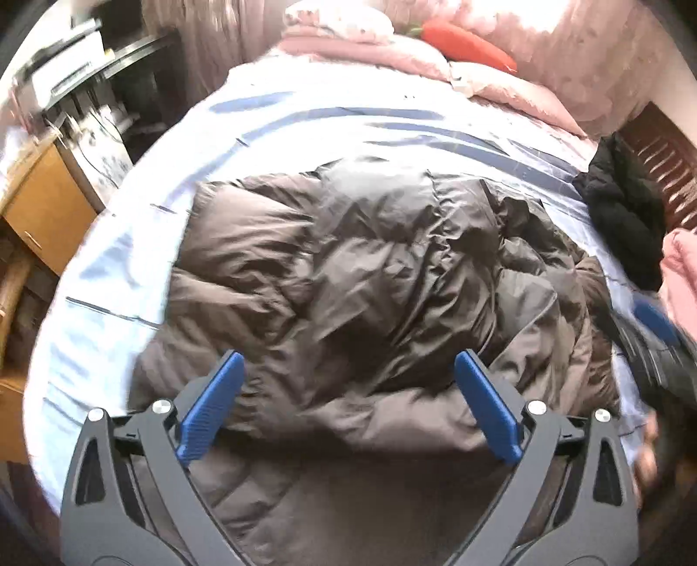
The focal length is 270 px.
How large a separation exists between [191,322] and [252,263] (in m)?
0.064

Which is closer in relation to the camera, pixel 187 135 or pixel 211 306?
pixel 211 306

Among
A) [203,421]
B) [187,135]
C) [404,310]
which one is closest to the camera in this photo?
[203,421]

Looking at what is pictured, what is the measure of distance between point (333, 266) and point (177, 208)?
293 millimetres

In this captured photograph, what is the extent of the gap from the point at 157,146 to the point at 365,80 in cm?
56.6

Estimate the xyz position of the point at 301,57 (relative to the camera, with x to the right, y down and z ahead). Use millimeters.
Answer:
(-159, -760, 665)

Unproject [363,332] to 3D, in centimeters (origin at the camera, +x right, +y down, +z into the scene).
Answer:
(1.0, 3.1, 15.2)

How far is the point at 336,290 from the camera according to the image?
157 mm

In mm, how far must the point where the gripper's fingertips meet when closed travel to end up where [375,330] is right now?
27

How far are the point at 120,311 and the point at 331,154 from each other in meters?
0.382

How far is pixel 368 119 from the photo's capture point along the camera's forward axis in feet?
1.507

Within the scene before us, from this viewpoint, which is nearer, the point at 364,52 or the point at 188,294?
the point at 188,294

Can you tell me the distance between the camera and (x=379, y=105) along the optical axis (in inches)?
19.34

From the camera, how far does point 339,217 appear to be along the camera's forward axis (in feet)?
0.572

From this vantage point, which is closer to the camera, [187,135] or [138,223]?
[138,223]

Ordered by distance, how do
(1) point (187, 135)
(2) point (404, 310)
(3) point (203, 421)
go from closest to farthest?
(3) point (203, 421) < (2) point (404, 310) < (1) point (187, 135)

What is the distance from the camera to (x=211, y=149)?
370mm

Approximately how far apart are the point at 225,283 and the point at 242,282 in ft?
0.050

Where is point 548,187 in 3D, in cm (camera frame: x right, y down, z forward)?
(46.4, -21.2, 45.6)

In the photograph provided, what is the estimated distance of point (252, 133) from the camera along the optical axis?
0.404 m

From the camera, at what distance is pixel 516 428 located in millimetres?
59

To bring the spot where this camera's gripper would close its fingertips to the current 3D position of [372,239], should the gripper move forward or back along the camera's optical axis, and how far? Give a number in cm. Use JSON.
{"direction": "forward", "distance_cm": 3.7}

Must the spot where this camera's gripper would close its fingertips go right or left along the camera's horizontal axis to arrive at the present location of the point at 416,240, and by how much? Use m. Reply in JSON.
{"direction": "right", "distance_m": 0.044}

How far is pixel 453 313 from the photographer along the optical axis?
152 mm

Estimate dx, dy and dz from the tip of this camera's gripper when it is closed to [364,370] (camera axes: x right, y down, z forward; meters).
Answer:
(0.011, 0.022, 0.027)

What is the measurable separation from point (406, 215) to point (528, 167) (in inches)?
20.58

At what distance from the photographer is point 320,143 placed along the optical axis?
40.6cm
